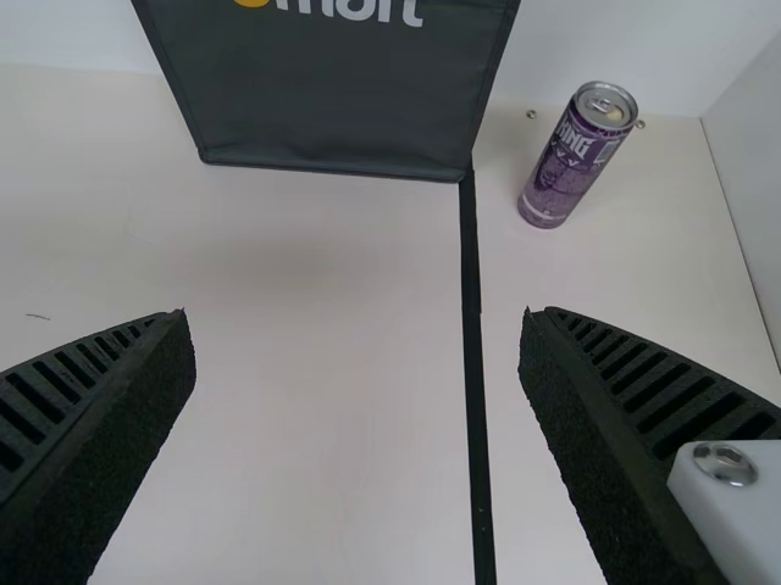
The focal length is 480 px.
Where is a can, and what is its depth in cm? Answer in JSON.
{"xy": [575, 166], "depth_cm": 42.8}
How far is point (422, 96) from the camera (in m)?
0.436
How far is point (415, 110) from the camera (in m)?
0.451
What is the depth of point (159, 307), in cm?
45.5
